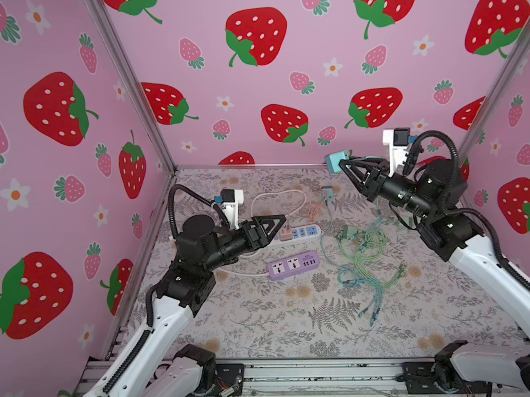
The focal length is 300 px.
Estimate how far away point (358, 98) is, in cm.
104.1
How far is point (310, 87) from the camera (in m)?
1.017
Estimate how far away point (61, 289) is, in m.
0.698
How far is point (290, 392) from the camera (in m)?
0.743
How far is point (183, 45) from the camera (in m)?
0.901
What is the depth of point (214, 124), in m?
1.122
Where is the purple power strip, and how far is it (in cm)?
(288, 267), 92.6 cm
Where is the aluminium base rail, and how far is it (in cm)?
(270, 391), 74.1 cm
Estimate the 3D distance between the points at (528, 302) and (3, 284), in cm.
90.1
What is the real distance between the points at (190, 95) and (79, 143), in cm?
39.1
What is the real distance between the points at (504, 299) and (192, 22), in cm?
98.2
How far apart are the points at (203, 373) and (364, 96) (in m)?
0.937
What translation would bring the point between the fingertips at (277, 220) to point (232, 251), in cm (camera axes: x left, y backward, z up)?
8.7, 8.7, -5.7
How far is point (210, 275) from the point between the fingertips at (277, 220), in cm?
20.4
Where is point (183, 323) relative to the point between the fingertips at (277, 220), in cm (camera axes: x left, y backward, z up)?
14.9, 18.6, -16.2
